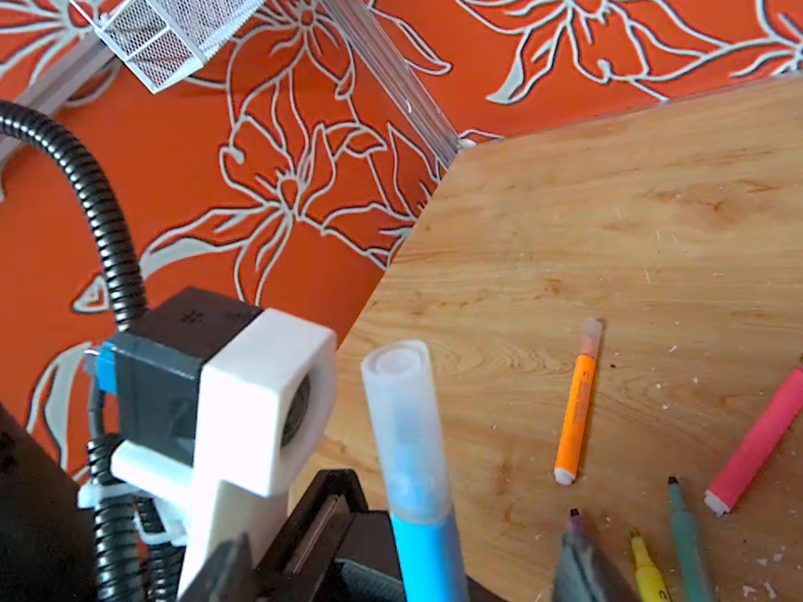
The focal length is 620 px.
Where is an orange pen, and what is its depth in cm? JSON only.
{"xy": [575, 424], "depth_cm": 46.8}
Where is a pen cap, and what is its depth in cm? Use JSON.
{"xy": [403, 371], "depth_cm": 11.9}
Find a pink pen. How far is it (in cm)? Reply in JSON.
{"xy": [788, 401], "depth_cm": 38.0}
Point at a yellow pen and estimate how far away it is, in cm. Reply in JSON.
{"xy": [642, 558], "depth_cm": 37.3}
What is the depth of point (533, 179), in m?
0.76
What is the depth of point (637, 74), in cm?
72.0
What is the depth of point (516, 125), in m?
0.88
